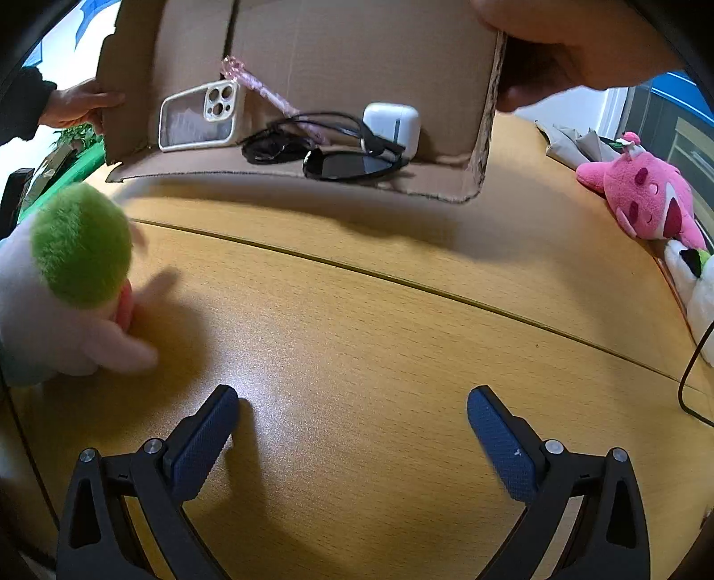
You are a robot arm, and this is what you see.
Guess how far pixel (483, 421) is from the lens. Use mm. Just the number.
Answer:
93
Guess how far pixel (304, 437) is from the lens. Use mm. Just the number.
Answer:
106
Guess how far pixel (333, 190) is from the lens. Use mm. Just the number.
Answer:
221
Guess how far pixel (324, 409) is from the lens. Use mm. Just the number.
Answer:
114
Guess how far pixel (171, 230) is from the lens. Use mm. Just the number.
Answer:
205
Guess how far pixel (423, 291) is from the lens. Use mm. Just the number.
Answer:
152
